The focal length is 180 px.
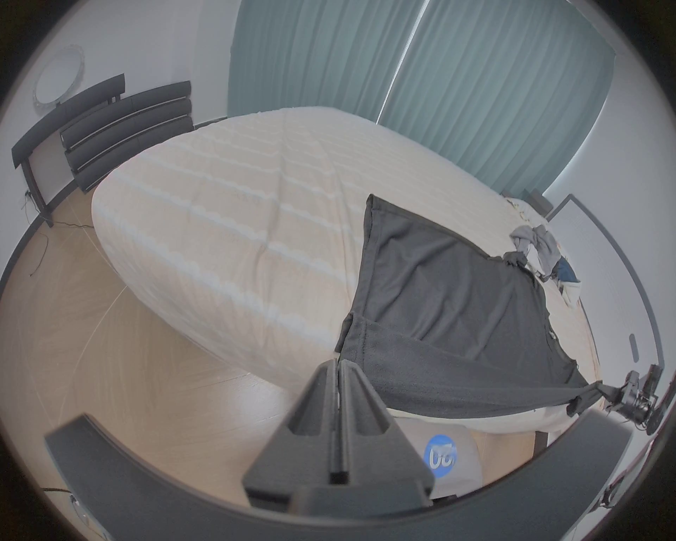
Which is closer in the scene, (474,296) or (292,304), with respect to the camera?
(292,304)

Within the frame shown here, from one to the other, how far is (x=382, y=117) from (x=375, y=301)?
169.9cm

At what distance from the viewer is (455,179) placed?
27.49 inches

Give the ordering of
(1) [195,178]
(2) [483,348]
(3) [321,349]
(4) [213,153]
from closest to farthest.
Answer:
1. (3) [321,349]
2. (2) [483,348]
3. (1) [195,178]
4. (4) [213,153]

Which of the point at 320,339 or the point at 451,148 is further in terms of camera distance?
the point at 451,148

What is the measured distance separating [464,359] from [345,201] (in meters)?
0.300

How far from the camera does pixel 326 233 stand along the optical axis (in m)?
0.257

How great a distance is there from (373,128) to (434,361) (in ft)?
3.683

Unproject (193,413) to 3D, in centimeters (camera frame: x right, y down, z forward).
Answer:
(-40.4, 40.2, 34.6)

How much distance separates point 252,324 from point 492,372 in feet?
1.025

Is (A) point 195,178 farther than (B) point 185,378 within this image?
No

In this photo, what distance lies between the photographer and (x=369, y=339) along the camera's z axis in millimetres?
178

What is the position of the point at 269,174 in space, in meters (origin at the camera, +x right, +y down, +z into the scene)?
(-0.125, -0.178, 0.302)

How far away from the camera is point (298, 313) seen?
185 mm

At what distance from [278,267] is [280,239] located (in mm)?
42

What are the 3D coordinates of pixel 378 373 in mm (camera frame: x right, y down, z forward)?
(39, 96, 157)

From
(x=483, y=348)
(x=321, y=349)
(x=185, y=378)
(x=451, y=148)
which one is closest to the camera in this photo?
(x=321, y=349)

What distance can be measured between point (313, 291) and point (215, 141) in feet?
1.531

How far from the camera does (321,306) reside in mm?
196

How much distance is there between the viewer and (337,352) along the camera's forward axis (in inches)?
7.00

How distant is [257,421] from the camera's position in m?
0.398

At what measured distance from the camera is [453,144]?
1.176 metres

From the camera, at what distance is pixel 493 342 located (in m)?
0.225
